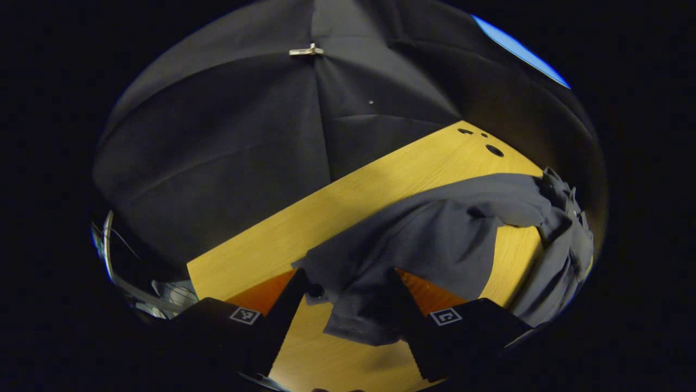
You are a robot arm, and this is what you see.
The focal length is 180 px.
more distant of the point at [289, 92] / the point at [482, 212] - The point at [289, 92].
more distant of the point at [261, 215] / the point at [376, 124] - The point at [261, 215].
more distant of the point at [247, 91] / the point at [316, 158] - The point at [316, 158].
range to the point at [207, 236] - 54.0 centimeters.
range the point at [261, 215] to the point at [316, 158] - 33.3 centimeters.
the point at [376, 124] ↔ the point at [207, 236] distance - 82.1 centimeters.
